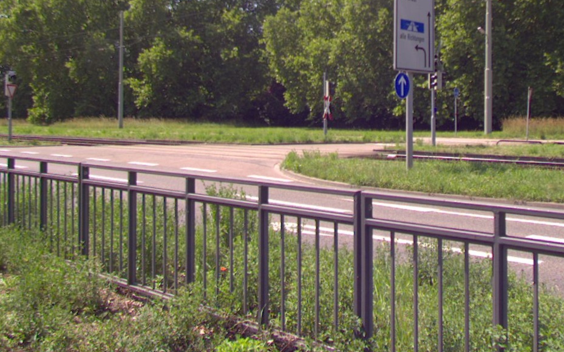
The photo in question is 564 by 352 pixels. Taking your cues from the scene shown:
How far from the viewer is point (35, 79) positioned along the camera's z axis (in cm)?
6960

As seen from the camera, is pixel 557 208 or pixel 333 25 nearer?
pixel 557 208

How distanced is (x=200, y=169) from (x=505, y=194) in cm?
950

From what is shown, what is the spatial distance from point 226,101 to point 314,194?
50893 mm

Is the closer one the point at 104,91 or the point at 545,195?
the point at 545,195

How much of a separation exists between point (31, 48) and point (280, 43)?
3184cm

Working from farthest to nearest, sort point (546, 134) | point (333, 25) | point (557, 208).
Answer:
1. point (333, 25)
2. point (546, 134)
3. point (557, 208)

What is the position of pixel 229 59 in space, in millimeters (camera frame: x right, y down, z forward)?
(-5348, -11645, 61686)

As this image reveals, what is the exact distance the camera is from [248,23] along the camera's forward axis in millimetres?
64161

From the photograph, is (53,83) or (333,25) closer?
(333,25)

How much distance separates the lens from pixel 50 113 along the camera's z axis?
2828 inches

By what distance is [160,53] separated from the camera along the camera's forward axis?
200ft

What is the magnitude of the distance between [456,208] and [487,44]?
3245cm

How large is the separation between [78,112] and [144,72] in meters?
8.90

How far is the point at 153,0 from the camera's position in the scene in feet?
210

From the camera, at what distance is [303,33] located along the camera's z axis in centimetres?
5277

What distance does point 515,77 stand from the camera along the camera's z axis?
41504 millimetres

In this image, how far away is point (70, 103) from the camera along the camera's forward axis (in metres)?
69.3

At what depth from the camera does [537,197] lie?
1065cm

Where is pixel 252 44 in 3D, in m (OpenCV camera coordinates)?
(-3.20, -13.90, 65.05)

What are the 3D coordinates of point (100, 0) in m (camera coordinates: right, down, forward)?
(-22.79, -21.53, 75.71)

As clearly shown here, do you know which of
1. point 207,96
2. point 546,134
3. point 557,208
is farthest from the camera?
point 207,96

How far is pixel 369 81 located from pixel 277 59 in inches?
386
